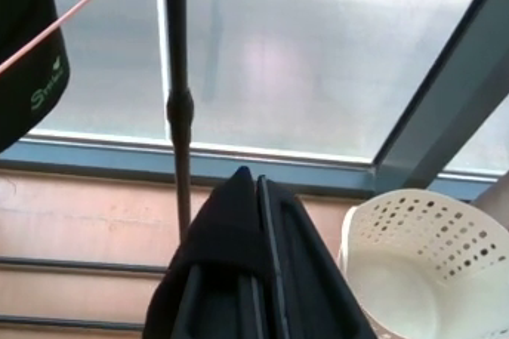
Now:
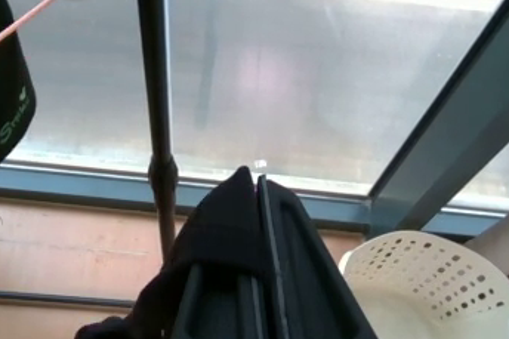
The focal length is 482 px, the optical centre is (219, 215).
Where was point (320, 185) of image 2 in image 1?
[325, 155]
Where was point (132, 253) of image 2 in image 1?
[144, 222]
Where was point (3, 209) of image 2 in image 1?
[19, 182]
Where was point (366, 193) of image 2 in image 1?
[370, 161]
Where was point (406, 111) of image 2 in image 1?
[408, 75]
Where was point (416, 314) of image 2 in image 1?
[421, 276]
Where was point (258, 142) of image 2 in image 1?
[264, 117]
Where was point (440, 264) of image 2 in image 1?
[443, 222]
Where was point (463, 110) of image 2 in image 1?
[463, 67]
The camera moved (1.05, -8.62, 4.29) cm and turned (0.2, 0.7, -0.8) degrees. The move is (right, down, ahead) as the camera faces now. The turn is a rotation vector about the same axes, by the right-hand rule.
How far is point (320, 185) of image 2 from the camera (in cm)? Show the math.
Same point in image 1: (325, 155)
Lens distortion: small
With the camera's turn undone = (325, 155) rotated by (-0.2, -0.7, 0.8) degrees = (320, 158)
Parallax in y = 158 − 185 = -27 px
Pixels from centre = 158 − 215 = -57 px
Depth = (focal length × move down − pixels from centre × move ahead) / parallax = (482 × (-8.62) − (-57) × 4.29) / (-27) = (-4154.84 − (-244.53)) / (-27) = -3910.31 / (-27) = 144.8 cm
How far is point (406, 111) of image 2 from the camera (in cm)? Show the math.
Same point in image 1: (408, 75)
Lens distortion: small
With the camera's turn undone = (408, 75) rotated by (-0.2, -0.7, 0.8) degrees = (403, 80)
Parallax in y = 80 − 111 = -31 px
Pixels from centre = 80 − 215 = -135 px
Depth = (focal length × move down − pixels from centre × move ahead) / parallax = (482 × (-8.62) − (-135) × 4.29) / (-31) = (-4154.84 − (-579.15)) / (-31) = -3575.69 / (-31) = 115.3 cm
